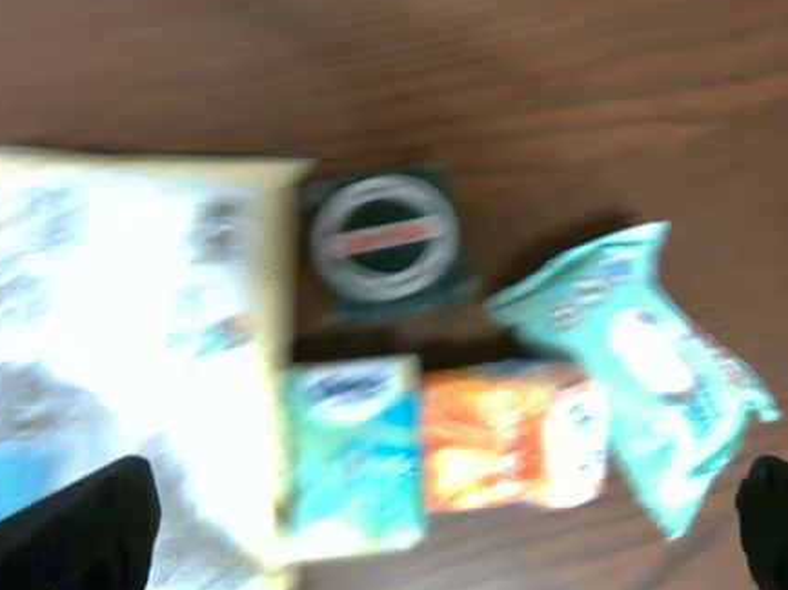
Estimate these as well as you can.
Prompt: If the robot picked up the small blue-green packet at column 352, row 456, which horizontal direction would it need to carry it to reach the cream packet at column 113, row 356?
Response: Left.

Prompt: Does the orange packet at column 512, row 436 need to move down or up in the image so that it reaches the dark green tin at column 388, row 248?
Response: Up.

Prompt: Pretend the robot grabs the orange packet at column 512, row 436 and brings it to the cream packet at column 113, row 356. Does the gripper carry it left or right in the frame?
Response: Left.

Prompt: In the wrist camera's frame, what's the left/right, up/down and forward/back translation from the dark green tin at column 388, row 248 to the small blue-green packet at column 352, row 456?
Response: 0.012m to the left / 0.082m down / 0.025m back.

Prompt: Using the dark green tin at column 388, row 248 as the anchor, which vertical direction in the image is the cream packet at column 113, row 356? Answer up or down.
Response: Down.

